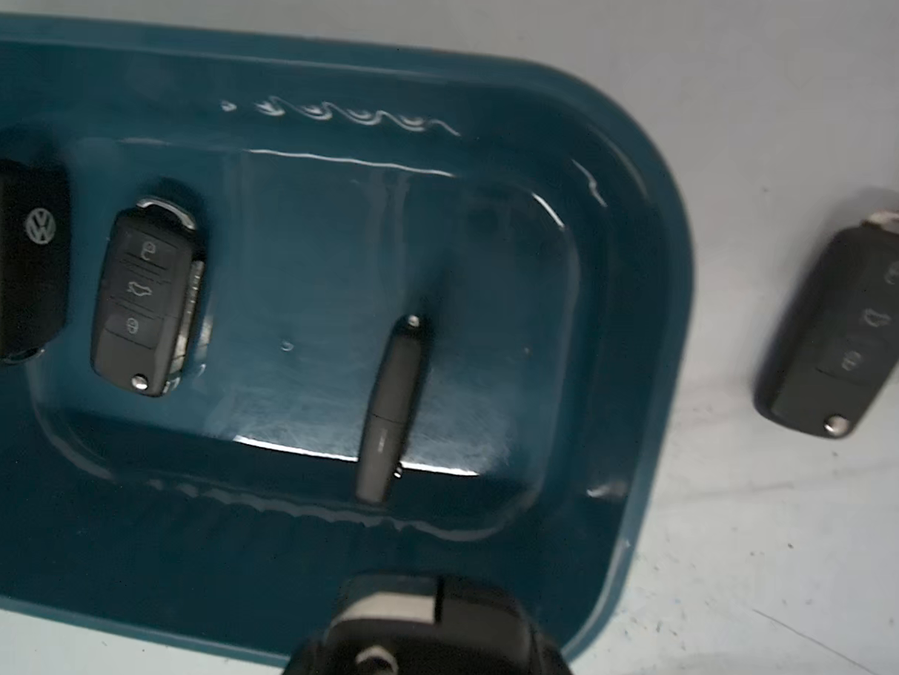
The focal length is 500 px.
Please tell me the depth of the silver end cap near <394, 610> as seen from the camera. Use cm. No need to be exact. Estimated at 7 cm.
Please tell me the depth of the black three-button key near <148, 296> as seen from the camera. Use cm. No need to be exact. Estimated at 17 cm.
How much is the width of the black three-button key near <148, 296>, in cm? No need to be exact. Somewhere near 3 cm.
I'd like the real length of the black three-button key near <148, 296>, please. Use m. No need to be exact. Around 0.06 m long.
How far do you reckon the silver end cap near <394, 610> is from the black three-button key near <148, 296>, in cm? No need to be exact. It's about 15 cm.
